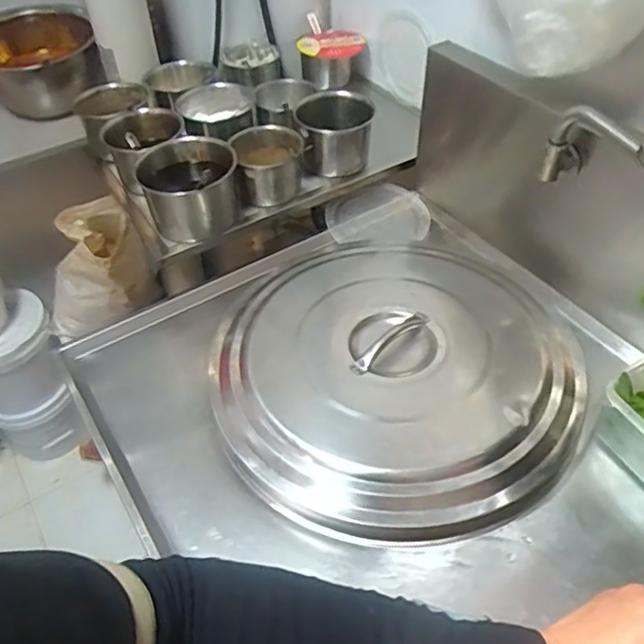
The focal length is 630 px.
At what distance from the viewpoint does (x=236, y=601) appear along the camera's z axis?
0.34m

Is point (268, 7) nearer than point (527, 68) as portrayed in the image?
No

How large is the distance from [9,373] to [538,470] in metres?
1.09

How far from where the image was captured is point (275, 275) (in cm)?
94.8

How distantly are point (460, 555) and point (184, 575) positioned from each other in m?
0.40

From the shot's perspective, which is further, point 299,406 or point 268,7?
point 268,7

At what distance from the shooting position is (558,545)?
2.235 ft

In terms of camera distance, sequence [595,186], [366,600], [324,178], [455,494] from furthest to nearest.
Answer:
[324,178]
[595,186]
[455,494]
[366,600]

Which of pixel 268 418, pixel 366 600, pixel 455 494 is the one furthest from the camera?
pixel 268 418

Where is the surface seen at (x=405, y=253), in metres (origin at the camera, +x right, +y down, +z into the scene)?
(0.127, -0.104, 0.955)

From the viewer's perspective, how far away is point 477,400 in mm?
725

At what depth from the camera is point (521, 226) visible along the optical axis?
3.317ft

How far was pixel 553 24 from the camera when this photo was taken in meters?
0.72

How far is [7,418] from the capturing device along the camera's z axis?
1.39 metres

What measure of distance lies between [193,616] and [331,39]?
1.12 m

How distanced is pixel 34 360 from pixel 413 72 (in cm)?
96.6

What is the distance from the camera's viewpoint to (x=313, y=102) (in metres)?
1.05

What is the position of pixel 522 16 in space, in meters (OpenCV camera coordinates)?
(0.228, -0.348, 0.718)

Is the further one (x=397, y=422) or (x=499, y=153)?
(x=499, y=153)

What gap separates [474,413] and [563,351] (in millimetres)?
183

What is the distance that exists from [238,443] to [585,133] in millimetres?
560

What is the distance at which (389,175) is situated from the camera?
42.48 inches

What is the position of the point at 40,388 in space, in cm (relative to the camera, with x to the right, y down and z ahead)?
(-61.3, 14.5, 135.3)
